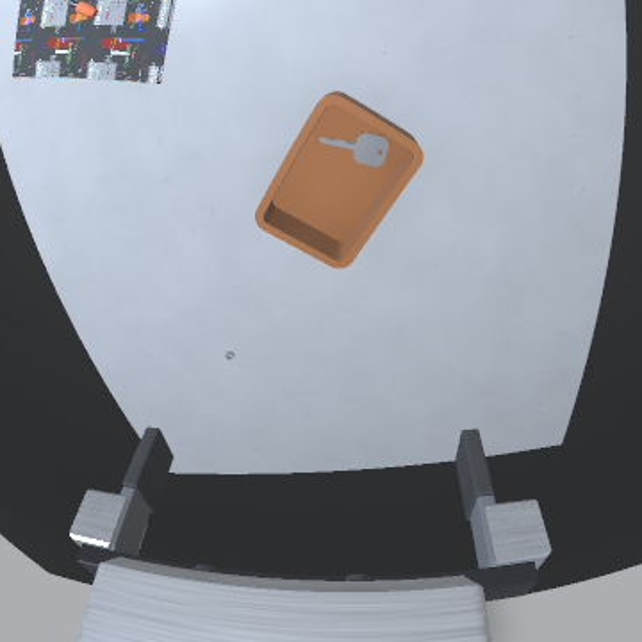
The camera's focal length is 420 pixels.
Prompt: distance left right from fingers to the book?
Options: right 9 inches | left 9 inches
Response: left 9 inches

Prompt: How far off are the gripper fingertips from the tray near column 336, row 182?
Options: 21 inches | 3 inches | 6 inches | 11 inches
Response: 11 inches

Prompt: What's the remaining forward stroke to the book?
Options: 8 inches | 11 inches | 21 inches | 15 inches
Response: 11 inches

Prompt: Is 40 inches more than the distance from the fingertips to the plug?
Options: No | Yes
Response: Yes

